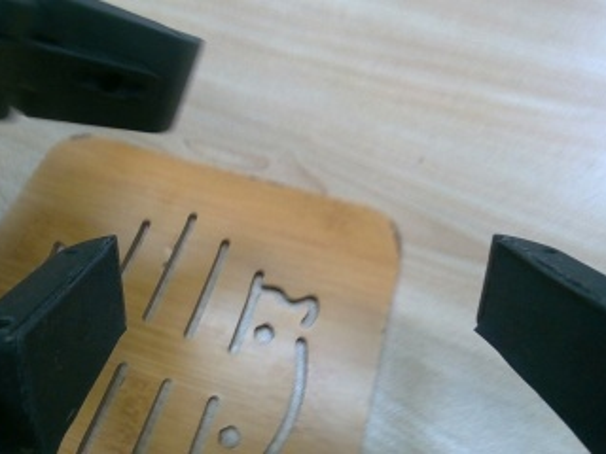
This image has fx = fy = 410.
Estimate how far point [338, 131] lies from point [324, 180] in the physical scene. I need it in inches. Around 1.0 inches.
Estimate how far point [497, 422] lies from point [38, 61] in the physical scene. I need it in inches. Around 5.7 inches.
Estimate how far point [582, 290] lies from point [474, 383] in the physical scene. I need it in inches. Around 2.7 inches.
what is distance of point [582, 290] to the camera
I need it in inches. Maybe 2.8 inches.
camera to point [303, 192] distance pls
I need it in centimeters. Depth: 15.5 centimeters.
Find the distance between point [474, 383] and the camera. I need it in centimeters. Approximately 12.9 centimeters.
